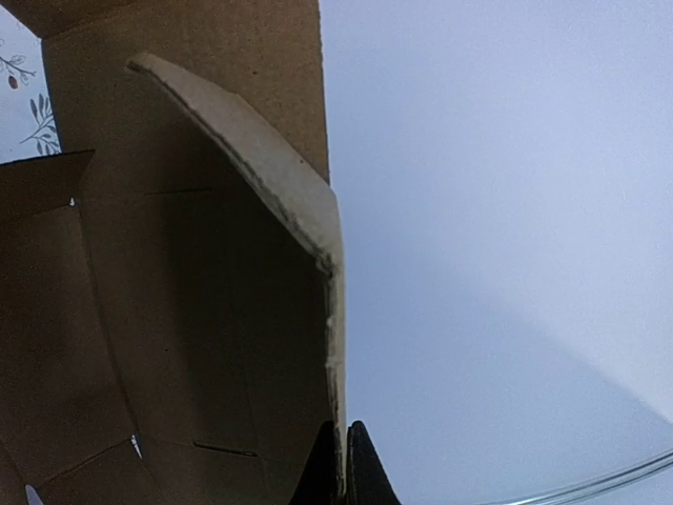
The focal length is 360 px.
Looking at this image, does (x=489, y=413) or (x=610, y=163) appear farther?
(x=489, y=413)

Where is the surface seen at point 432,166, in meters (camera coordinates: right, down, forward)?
(0.128, -0.113, 0.466)

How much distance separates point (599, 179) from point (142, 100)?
0.574m

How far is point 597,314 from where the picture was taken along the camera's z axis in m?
0.465

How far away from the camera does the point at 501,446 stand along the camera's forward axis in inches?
20.26

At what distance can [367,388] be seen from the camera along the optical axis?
0.523 m

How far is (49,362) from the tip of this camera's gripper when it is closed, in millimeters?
114

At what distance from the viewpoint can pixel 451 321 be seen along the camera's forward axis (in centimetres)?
49.4

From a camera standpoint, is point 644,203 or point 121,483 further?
point 644,203

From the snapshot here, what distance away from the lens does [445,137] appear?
45.9 centimetres

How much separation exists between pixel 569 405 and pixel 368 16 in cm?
70.3

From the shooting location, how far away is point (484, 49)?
43.2 centimetres

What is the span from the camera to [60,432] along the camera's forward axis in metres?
0.103

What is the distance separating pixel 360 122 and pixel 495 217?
0.749ft

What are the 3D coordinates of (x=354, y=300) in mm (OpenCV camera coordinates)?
(23, 70, 505)

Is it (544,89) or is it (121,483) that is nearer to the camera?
(121,483)

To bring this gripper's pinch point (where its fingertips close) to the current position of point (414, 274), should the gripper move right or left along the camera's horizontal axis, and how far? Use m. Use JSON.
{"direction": "right", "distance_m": 0.105}

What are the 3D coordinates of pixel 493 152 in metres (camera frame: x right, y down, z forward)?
(0.215, -0.136, 0.453)

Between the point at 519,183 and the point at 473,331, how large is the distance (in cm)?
22.4

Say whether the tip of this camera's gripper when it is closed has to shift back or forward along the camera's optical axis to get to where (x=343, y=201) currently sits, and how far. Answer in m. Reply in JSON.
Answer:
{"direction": "forward", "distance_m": 0.392}

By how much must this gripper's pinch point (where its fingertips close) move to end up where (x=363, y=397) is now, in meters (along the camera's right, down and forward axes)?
(0.038, 0.175, 0.432)

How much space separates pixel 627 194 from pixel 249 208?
0.587 metres

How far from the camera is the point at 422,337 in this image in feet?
1.646

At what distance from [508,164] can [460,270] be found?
0.165 metres

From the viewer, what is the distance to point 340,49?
0.455m
